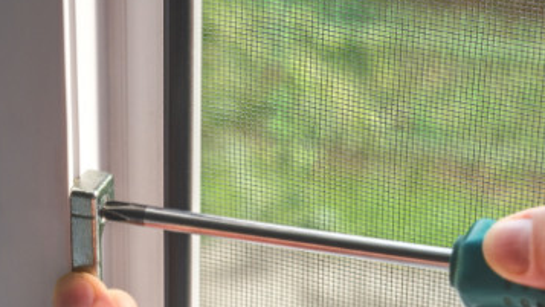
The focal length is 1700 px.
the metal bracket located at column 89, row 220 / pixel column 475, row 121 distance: 11 centimetres
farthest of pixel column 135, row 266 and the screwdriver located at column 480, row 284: pixel column 135, row 266
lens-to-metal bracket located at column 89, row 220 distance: 48 centimetres
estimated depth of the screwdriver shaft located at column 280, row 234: 47 centimetres
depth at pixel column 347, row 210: 51 centimetres
